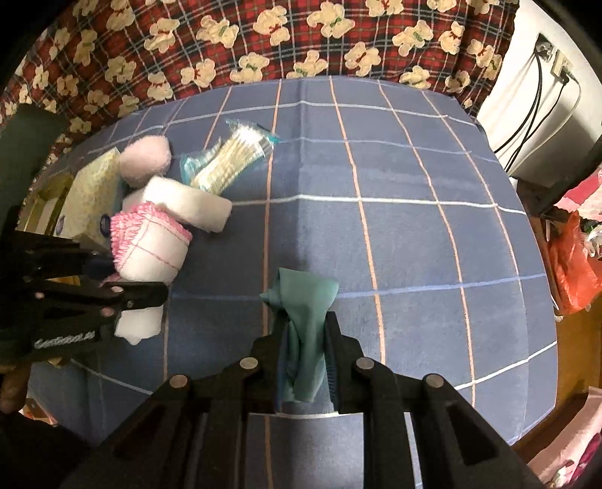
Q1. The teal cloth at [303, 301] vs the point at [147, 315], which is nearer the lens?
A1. teal cloth at [303, 301]

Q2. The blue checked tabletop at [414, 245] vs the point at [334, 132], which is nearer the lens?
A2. blue checked tabletop at [414, 245]

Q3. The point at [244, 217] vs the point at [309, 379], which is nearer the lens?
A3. point at [309, 379]

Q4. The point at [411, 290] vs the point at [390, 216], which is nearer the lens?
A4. point at [411, 290]

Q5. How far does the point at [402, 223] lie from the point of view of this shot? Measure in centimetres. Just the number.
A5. 20.4

